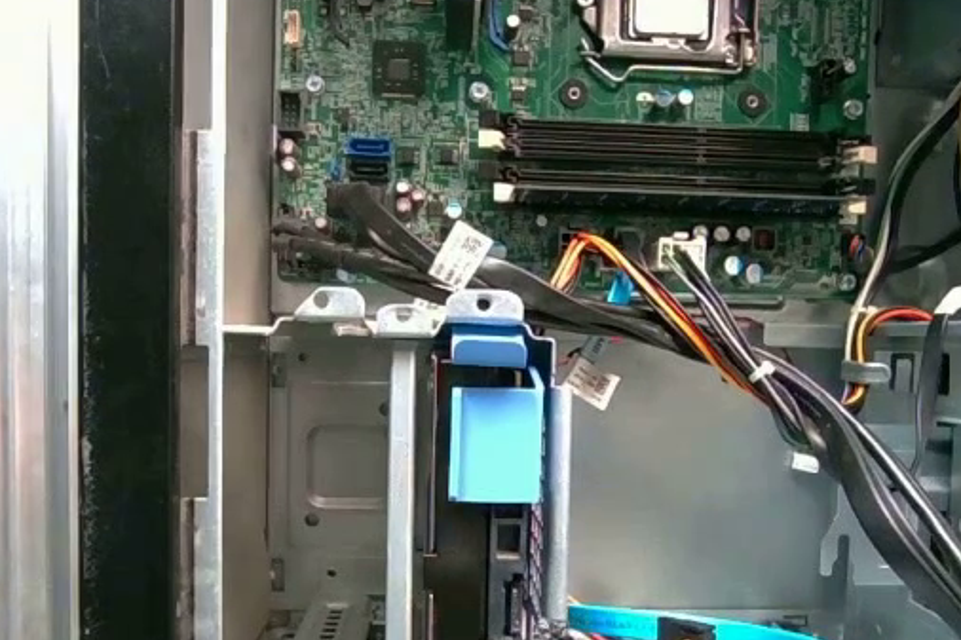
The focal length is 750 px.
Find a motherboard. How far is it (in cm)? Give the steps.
Position in the image: (644, 80)
Opposite edges: (276, 108), (866, 108)
Span in pixels = 866 - 276 = 590 px
True span ≈ 24.2 cm
Depth = focal length * true span / span in pixels = 750 * 24.2 / 590 = 30.8 cm
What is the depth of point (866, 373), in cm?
28.8
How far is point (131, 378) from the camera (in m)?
0.147
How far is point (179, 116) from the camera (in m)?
0.148
